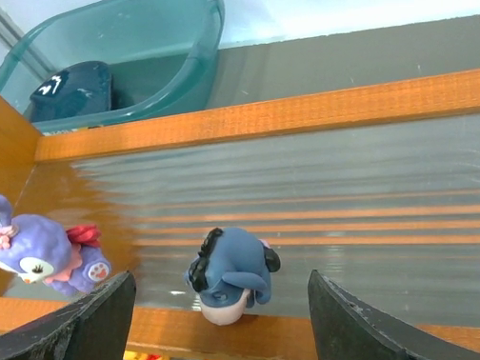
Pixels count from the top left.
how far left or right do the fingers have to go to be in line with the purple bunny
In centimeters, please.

Best guess: 8.5 centimetres left.

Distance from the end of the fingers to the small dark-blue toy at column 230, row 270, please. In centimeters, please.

1.2 centimetres, roughly.

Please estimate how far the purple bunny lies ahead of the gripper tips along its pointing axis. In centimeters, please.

1.9 centimetres forward.

